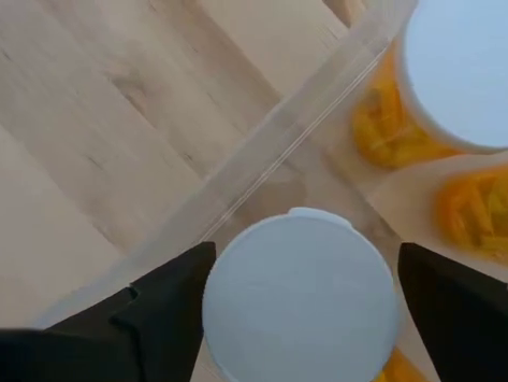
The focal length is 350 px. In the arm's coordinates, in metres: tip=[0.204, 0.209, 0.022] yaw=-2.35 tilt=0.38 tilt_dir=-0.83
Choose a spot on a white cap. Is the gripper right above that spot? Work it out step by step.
White cap: at (298, 296)
Going straight down, the gripper lands at: (310, 255)
Error right in the picture: about -0.006 m
Error up in the picture: about -0.005 m
Picture right, in the arm's axes = (cos(yaw), sin(yaw)) = (cos(-2.35), sin(-2.35)) = (-0.703, -0.711)
Picture up, in the arm's axes = (-sin(yaw), cos(yaw)) = (0.711, -0.703)
Move = error right * picture right + error up * picture up = -0.006 * (-0.703, -0.711) + (-0.005) * (0.711, -0.703) = (0.001, 0.008) m
New position = tip + move = (0.204, 0.209) + (0.001, 0.008) = (0.205, 0.217) m
Distance to move = sqrt(0.001^2 + 0.008^2) = 0.008 m
Lined up (within 0.02 m)? 0.008 < 0.02, so yes
